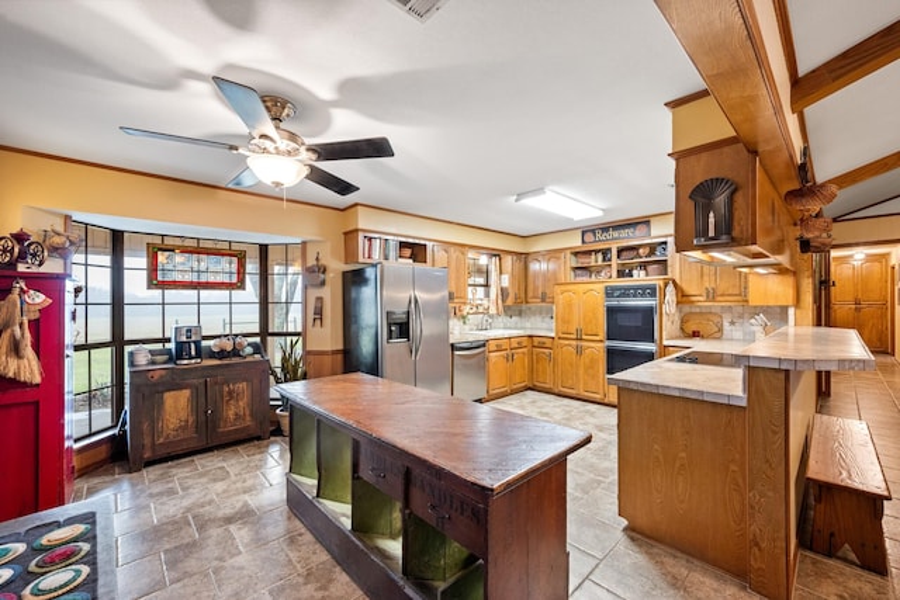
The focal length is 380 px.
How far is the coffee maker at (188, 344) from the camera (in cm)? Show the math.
Edges: (187, 325), (187, 364)
Real size ~ 36.8 cm
Size in pixels = 364 - 325 = 39 px
Depth = focal length * real size / size in pixels = 380 * 36.8 / 39 = 358.6 cm
